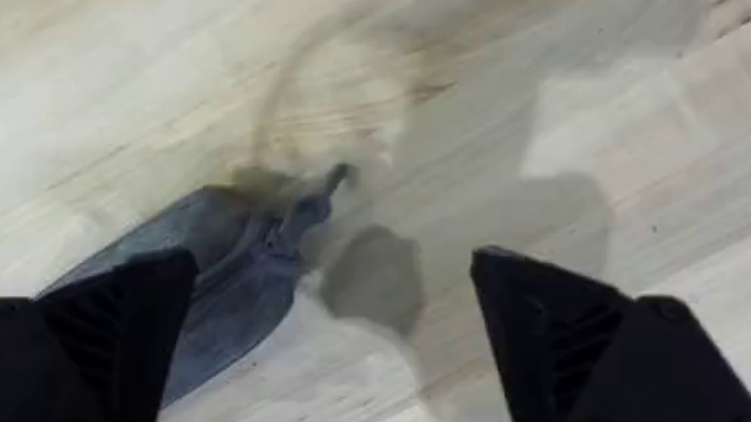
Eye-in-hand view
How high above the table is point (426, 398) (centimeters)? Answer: 0.0
